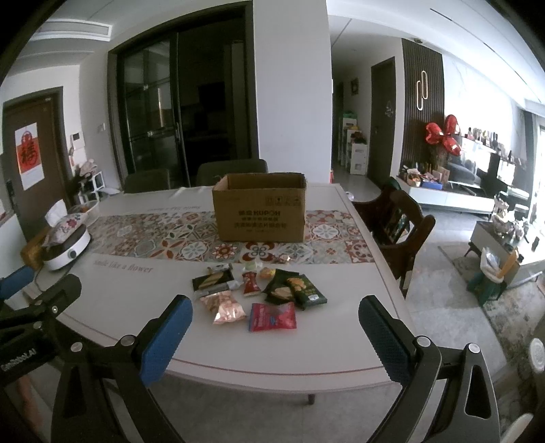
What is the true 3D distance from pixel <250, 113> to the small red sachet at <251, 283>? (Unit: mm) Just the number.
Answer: 1477
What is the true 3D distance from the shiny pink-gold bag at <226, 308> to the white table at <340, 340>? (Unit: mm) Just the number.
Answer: 202
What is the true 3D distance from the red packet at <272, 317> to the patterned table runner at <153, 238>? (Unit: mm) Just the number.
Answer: 488
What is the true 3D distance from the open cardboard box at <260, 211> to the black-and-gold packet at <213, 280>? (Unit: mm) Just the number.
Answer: 199
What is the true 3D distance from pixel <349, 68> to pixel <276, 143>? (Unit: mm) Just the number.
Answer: 3474
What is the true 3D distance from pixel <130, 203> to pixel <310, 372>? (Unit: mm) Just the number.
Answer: 1097
